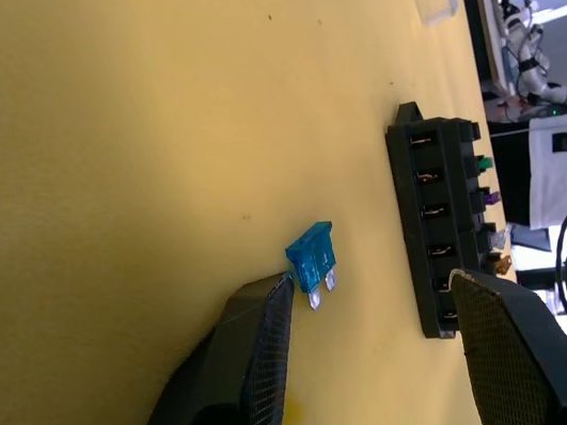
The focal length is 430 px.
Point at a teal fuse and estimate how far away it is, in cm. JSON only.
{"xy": [312, 258], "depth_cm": 10.7}
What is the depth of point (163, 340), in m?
0.070
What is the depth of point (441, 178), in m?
0.173
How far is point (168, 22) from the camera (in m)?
0.079
